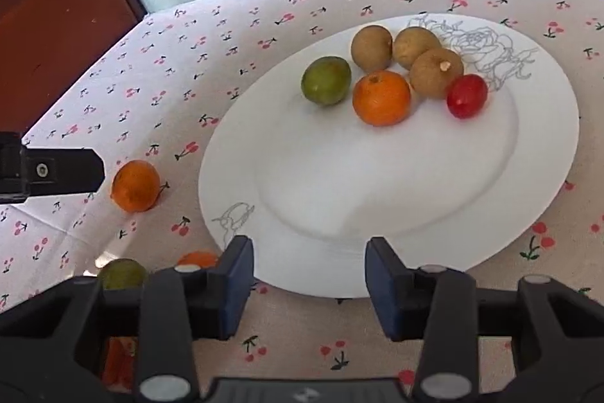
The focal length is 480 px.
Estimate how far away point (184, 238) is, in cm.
25.4
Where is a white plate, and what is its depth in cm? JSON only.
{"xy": [298, 177], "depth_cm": 25.1}
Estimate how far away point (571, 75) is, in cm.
23.7
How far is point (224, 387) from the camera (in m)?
0.06
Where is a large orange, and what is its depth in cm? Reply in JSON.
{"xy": [380, 93], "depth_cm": 24.6}
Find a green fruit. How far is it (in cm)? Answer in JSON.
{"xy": [327, 78], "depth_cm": 27.5}
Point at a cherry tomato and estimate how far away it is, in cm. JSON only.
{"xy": [466, 96], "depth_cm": 23.0}
